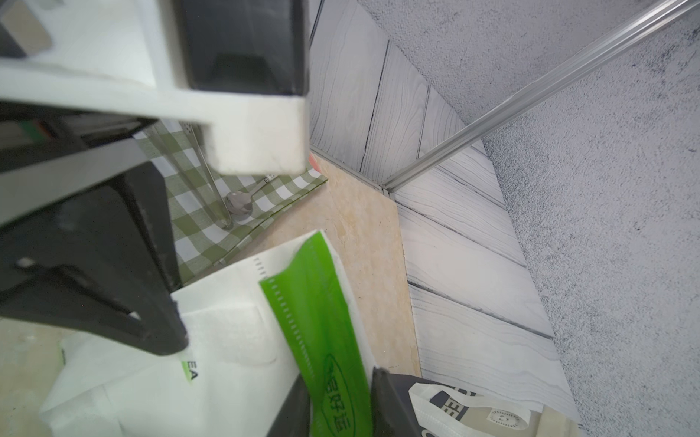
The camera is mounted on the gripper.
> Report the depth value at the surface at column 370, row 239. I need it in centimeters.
It's 54.5cm away.
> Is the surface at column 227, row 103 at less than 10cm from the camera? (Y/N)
Y
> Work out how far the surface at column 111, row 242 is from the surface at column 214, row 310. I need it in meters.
approx 0.045m
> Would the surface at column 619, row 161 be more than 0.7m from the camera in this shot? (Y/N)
N
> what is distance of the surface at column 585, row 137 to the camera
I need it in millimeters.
The depth is 468mm.
